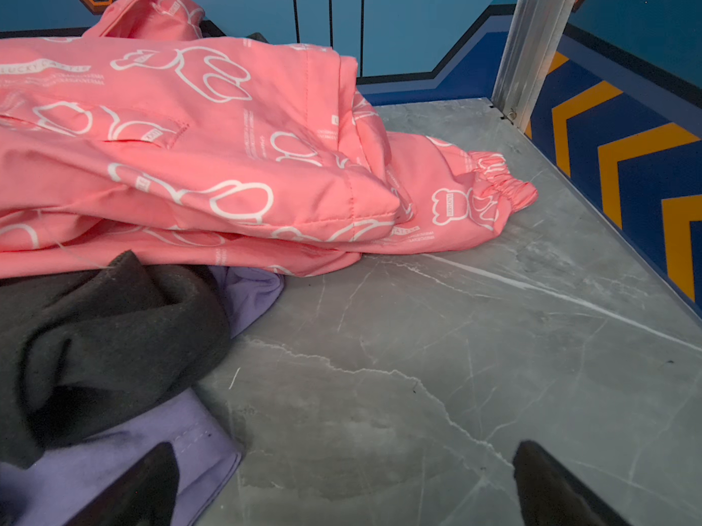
To aim the arm at the small white label @ 29,67, jog it 15.1 centimetres to the left and 9.4 centimetres up.
Distance from the fingertips to the lavender cloth @ 251,288: 12.8 centimetres.
From the viewpoint of this photo, the pink garment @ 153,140 is 15.0 centimetres away.
Depth-wise, along the approach, the small white label @ 29,67 lies in front of the fingers by 12.7 centimetres.
To center the pink garment on the tool axis, the gripper moves 8.3 centimetres to the left and 6.6 centimetres up.
